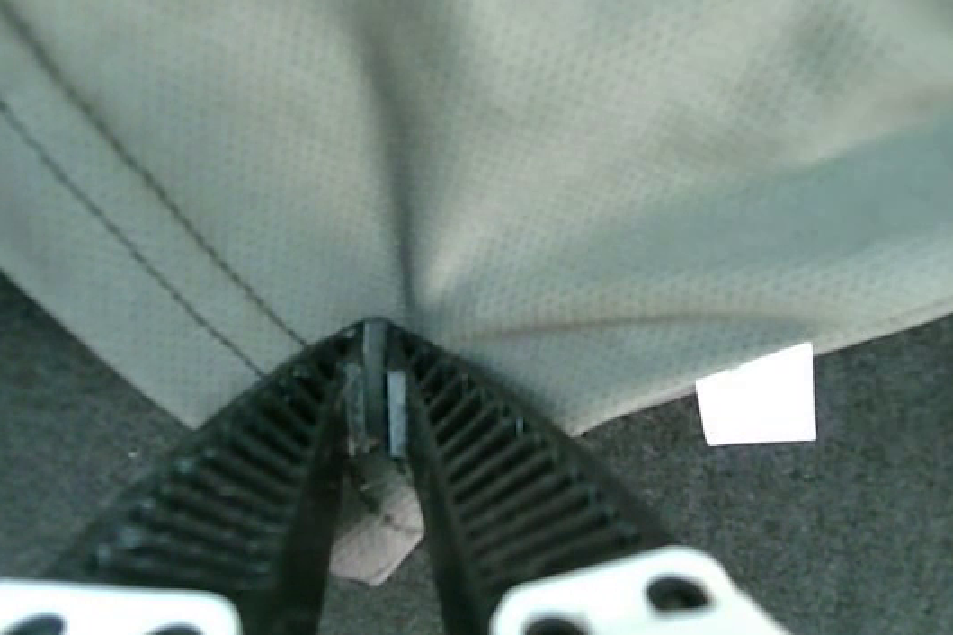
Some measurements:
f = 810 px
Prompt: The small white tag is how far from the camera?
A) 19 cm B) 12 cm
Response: B) 12 cm

